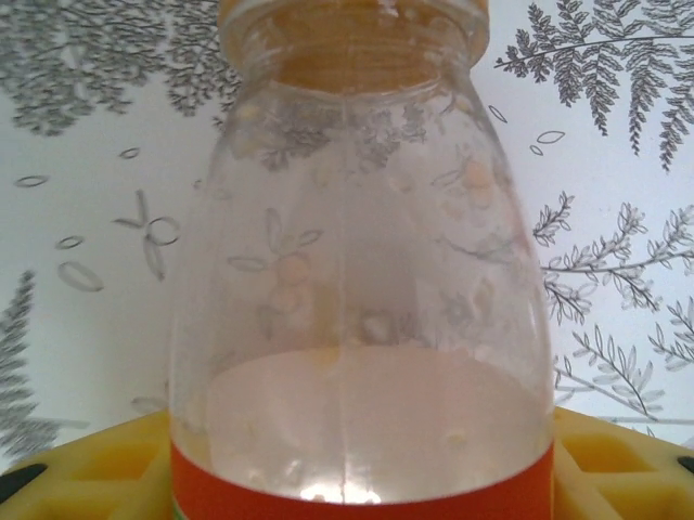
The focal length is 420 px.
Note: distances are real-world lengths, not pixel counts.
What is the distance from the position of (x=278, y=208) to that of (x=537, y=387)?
0.286ft

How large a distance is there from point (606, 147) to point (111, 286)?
0.465ft

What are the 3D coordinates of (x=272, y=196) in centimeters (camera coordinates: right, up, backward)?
(-1.9, 1.5, -10.2)

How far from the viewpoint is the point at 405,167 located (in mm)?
110

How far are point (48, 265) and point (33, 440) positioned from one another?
0.131 feet

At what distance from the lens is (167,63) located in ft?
0.32

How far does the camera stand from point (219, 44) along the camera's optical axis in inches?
3.98

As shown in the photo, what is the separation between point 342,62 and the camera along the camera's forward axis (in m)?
0.10

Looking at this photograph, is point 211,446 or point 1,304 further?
point 1,304

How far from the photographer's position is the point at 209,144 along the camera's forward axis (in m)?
0.10

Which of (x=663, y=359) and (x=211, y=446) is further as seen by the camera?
(x=663, y=359)

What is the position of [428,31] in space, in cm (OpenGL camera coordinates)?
(2.0, 5.9, -10.8)

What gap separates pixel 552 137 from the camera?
0.12 meters

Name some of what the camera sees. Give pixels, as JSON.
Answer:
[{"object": "orange-labelled bottle", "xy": [358, 271]}]

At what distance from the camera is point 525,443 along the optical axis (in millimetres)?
68

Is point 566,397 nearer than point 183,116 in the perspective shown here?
No

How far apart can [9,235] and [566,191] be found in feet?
0.47

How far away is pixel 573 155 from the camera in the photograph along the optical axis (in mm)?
124
